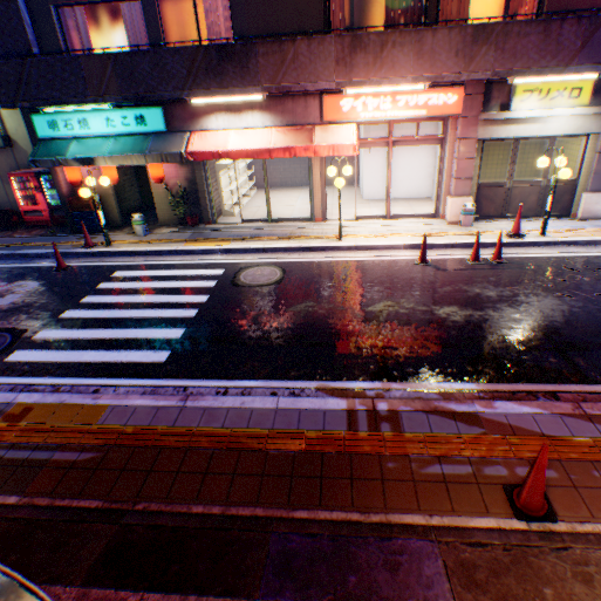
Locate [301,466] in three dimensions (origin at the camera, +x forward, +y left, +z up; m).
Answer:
(4.64, -0.02, -1.96)

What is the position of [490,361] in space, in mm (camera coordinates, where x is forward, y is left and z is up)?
(6390, -3203, -1002)

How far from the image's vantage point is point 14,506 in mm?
4449

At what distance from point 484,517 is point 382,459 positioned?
1.15m

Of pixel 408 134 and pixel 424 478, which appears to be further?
pixel 408 134

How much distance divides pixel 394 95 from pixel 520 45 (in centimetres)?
323

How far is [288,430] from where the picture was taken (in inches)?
201

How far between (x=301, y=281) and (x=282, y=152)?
4212 mm

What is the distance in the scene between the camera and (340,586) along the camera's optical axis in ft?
11.1

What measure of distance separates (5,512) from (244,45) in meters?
10.4

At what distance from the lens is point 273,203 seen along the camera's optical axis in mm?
15820

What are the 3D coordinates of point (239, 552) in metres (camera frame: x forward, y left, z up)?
(3.75, 0.57, -2.36)

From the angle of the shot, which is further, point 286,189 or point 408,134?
point 286,189

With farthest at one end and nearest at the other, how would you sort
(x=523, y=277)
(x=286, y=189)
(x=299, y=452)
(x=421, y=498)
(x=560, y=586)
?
(x=286, y=189) > (x=523, y=277) > (x=299, y=452) > (x=421, y=498) > (x=560, y=586)

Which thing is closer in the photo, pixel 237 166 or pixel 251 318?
pixel 251 318

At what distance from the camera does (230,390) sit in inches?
243

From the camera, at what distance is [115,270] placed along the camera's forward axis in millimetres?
10896

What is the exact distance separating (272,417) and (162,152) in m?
9.31

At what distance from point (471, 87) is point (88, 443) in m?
12.0

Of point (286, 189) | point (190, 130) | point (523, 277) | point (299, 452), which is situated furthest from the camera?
point (286, 189)

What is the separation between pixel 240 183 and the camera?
1649cm

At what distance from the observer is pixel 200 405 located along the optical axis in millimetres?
5624

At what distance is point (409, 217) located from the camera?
12.8 meters
